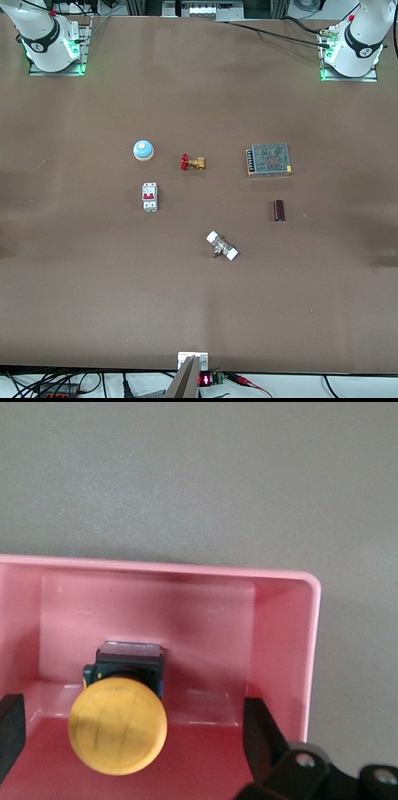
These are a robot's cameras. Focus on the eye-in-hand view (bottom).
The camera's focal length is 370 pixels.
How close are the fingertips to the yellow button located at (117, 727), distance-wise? approx 2.1 centimeters
